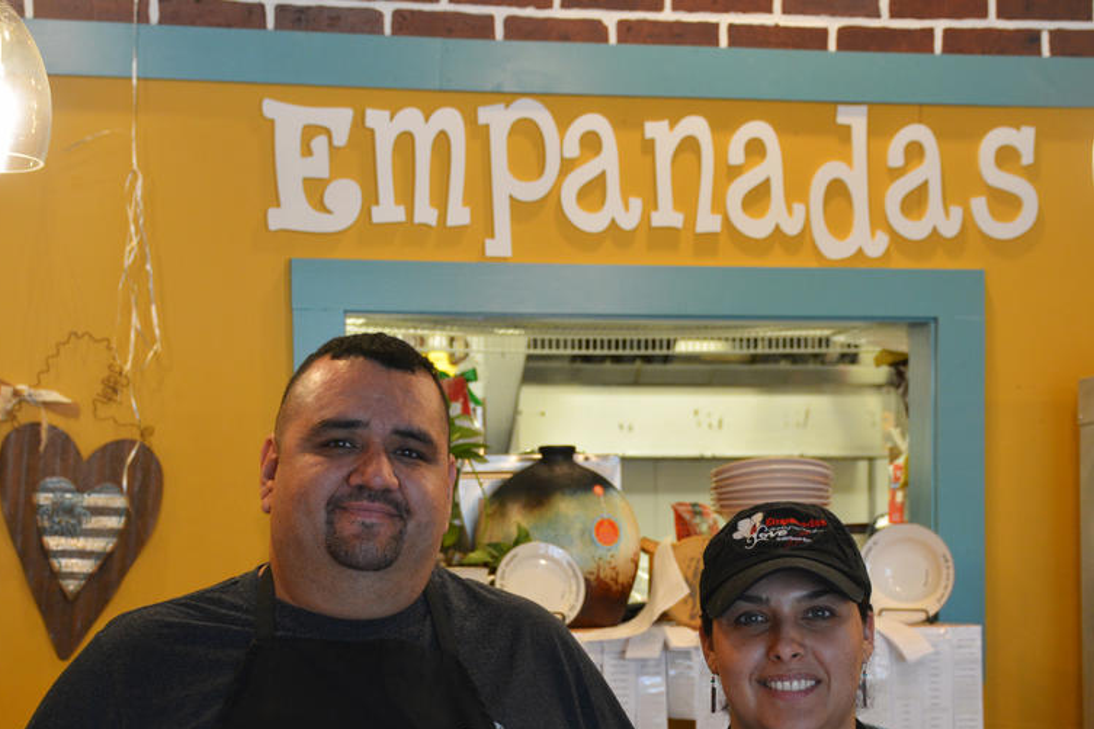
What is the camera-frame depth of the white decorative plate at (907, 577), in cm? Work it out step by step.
Edge pixels: (912, 523), (912, 618)
Real size across the view ~ 22.4 cm
Size in the image = 618 - 523 = 95 px
Focal length ~ 1370 px
Depth = focal length * real size / size in the image = 1370 * 22.4 / 95 = 323.0 cm
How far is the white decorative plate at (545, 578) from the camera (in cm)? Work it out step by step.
Edge pixels: (503, 557), (585, 600)
Real size across the view ~ 20.2 cm
Size in the image = sqrt((585 - 503)**2 + (600 - 557)**2) = 93 px
Depth = focal length * real size / size in the image = 1370 * 20.2 / 93 = 297.6 cm
